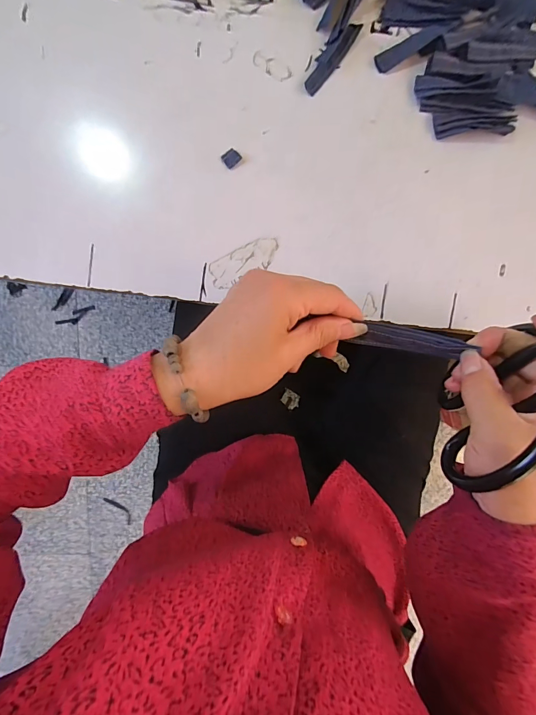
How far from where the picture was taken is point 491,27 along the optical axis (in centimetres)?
26.4

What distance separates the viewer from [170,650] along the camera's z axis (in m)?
0.175

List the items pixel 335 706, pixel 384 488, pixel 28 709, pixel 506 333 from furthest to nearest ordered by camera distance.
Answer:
pixel 384 488 > pixel 506 333 > pixel 335 706 > pixel 28 709

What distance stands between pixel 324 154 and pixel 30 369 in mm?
266

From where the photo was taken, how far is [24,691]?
155mm

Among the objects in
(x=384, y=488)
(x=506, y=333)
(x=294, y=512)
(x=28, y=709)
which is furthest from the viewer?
(x=384, y=488)

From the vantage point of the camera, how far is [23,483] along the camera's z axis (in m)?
0.224

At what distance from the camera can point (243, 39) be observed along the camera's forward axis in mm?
271

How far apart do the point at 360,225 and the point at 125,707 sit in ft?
1.027

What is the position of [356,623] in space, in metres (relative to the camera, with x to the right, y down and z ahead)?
(0.059, 0.179, 0.245)

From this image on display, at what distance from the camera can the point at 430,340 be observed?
0.794 feet

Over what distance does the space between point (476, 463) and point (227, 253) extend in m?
0.227

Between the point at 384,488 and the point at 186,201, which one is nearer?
the point at 186,201

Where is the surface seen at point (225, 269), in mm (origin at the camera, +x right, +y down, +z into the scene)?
(-34, -70, 290)

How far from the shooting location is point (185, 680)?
0.554 ft

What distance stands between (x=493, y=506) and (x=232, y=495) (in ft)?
0.899

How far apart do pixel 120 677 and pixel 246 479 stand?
283mm

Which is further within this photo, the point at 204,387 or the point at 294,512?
the point at 294,512

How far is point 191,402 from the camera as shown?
0.685 feet

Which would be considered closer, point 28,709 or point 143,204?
point 28,709

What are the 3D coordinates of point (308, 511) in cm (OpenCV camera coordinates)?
(4.6, 17.3, 40.8)

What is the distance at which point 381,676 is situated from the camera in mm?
216

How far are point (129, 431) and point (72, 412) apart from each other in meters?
0.033
